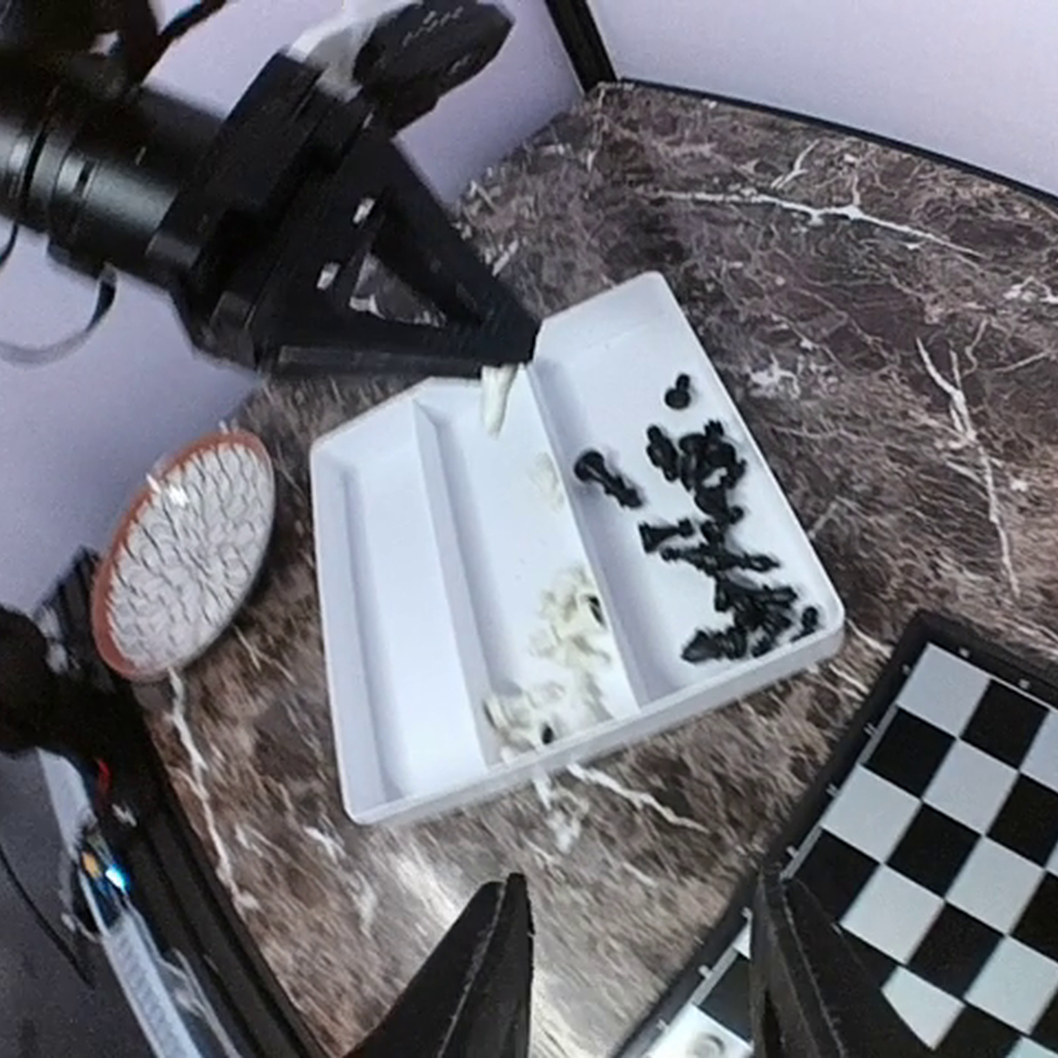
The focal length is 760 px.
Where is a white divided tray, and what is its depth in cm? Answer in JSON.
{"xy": [446, 541], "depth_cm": 43.2}
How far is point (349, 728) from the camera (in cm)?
37.7
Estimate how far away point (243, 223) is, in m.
0.160
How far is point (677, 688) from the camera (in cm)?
36.4
